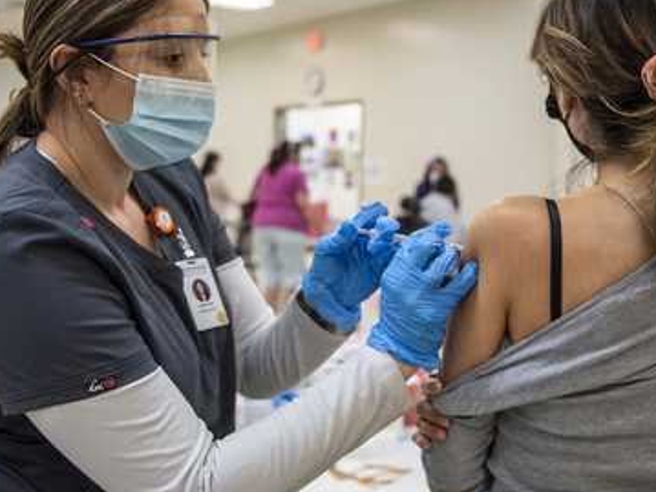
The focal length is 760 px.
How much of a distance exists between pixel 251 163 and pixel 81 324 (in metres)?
8.70

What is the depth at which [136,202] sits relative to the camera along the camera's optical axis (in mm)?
1114

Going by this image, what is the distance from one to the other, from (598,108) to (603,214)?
0.13 m

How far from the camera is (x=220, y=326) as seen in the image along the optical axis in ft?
3.57

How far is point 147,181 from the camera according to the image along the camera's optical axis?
1.16 metres

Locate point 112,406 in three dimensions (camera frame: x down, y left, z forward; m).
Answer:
(0.17, 0.22, 0.79)

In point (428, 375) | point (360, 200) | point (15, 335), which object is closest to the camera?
point (15, 335)

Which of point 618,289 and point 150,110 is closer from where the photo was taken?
point 618,289

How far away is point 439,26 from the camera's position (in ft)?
22.9

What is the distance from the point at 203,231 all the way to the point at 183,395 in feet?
1.18

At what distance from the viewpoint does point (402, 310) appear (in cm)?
90

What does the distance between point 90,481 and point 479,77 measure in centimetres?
624

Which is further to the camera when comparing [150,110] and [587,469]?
[150,110]

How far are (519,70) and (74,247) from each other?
597 centimetres

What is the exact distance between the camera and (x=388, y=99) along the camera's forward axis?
297 inches

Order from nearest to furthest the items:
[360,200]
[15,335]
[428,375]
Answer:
[15,335] → [428,375] → [360,200]

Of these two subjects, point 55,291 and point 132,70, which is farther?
point 132,70

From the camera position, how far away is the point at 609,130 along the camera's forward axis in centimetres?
86

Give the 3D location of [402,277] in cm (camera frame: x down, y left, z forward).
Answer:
(4, -9, 91)

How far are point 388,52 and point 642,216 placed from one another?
6984mm

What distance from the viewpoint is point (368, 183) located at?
7.83 m

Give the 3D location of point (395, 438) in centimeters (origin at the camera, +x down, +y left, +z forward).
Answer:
(51, -18, 204)

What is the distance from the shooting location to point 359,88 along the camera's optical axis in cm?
787
